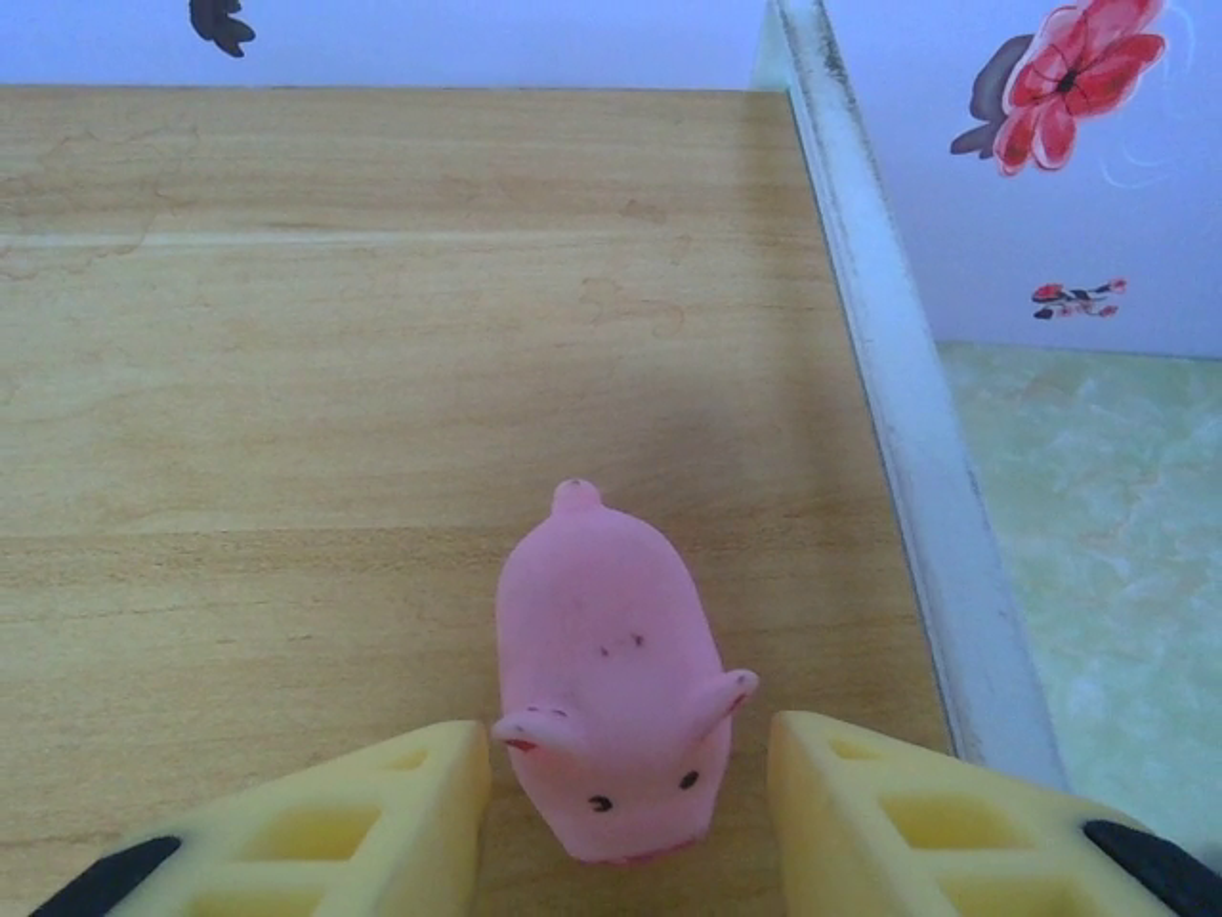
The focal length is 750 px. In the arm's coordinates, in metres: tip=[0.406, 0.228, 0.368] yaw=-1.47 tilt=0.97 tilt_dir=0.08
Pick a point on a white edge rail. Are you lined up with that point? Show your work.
White edge rail: pixel (898, 383)
Spot straight below the gripper: (630, 751)
Offset right in the image ≈ 0.044 m
Offset up in the image ≈ 0.055 m
Image right, in the arm's axes = (cos(yaw), sin(yaw)) = (cos(-1.47), sin(-1.47)) = (0.101, -0.995)
Image up, in the arm's axes = (-sin(yaw), cos(yaw)) = (0.995, 0.101)
Move = offset right × image right + offset up × image up = 0.044 × (0.101, -0.995) + 0.055 × (0.995, 0.101) = (0.059, -0.038) m
New position = tip + move = (0.406, 0.228) + (0.059, -0.038) = (0.465, 0.190) m
Distance to move = √(0.059² + (-0.038)²) = 0.070 m
Lined up (within 0.02 m)? 0.070 ≥ 0.02, so no
